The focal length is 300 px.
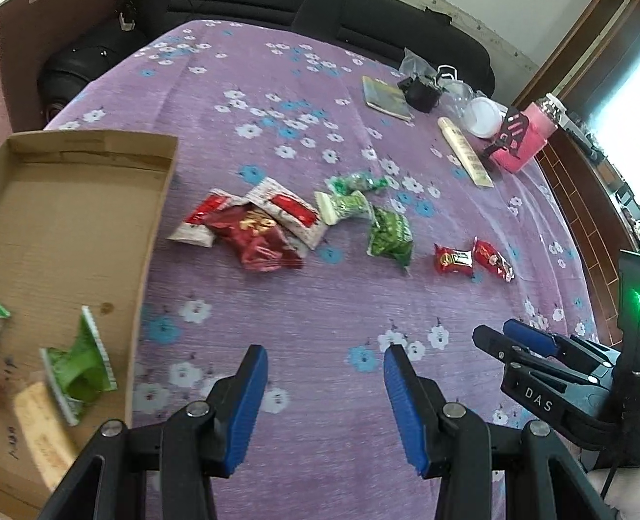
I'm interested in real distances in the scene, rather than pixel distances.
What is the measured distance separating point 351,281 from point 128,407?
0.19m

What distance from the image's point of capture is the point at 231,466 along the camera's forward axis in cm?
6.3

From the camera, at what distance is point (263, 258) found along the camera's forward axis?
202mm

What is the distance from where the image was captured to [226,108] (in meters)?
0.30

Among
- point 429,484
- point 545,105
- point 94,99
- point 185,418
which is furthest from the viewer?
point 545,105

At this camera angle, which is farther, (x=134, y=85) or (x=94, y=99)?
(x=134, y=85)

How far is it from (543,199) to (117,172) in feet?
2.21

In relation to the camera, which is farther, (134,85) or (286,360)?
(134,85)

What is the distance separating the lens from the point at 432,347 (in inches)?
9.36

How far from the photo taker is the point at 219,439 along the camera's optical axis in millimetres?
68

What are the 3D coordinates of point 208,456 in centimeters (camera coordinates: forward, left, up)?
(6.1, 2.9, -5.0)

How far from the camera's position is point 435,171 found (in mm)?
372

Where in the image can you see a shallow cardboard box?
[58,228]

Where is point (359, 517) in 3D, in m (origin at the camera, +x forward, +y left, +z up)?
(0.147, -0.026, -0.174)

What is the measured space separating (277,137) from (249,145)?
0.03m

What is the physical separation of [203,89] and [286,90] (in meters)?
0.11

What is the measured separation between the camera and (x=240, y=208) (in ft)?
0.73

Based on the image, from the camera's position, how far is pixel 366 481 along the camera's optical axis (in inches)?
6.46
